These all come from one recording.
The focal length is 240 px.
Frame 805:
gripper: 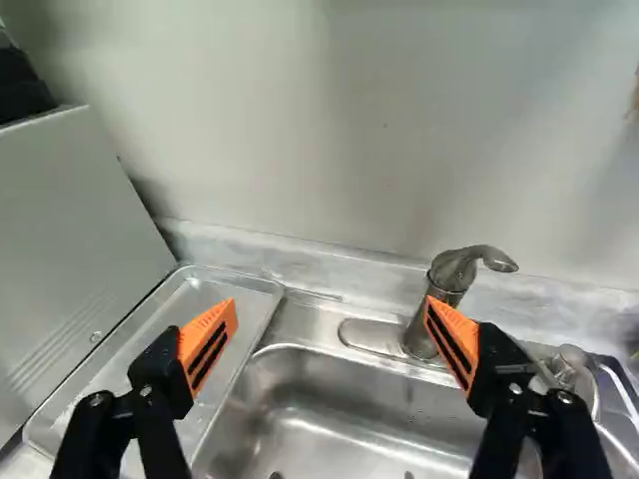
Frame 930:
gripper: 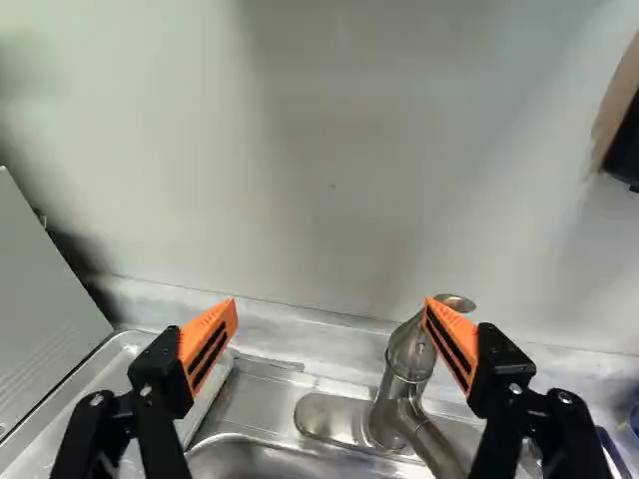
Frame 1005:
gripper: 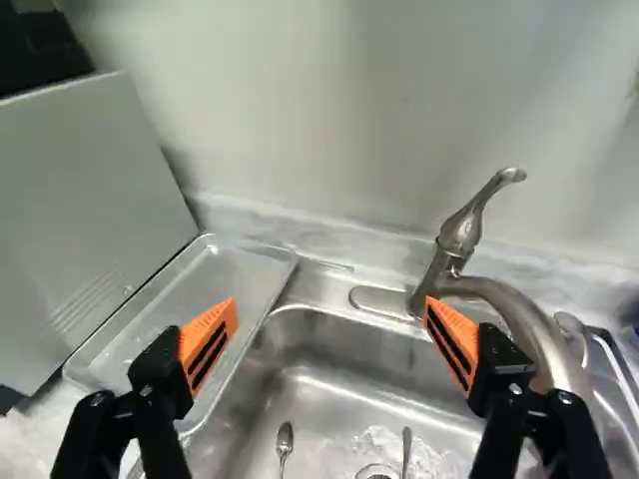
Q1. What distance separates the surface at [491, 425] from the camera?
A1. ~0.091 m

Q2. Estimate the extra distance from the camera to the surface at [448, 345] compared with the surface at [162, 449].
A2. ~0.063 m

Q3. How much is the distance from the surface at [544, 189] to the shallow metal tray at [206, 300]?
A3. ~0.565 m

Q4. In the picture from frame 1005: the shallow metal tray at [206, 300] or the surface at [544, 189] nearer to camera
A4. the surface at [544, 189]

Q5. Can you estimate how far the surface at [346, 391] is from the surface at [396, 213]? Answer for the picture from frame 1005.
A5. ~0.377 m

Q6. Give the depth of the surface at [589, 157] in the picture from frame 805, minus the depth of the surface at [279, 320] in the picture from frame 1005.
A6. -0.169 m

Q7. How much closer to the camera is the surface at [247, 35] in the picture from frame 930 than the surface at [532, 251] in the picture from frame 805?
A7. 0.143 m

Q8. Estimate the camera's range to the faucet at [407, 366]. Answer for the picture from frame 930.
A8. ~0.226 m

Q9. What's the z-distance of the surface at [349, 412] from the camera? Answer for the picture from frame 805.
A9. ~0.448 m

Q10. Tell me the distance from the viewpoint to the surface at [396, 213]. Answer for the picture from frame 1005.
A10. ~0.427 m

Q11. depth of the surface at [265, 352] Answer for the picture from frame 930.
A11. ~0.416 m

